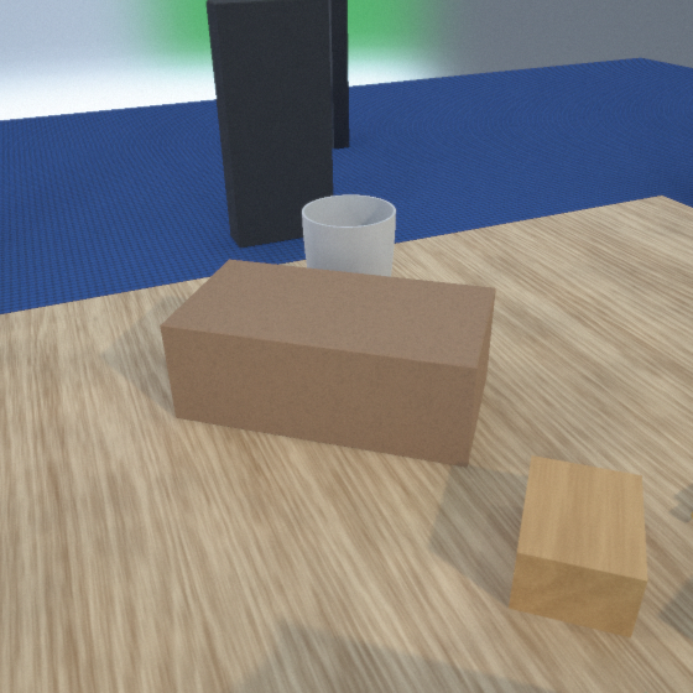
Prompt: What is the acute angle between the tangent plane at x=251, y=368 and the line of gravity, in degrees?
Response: 0°

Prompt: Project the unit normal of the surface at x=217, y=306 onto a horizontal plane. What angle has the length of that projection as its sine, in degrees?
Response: 0°

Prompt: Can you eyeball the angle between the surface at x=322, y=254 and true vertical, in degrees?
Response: 3°

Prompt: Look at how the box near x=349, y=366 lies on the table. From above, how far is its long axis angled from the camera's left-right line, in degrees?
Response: 16°

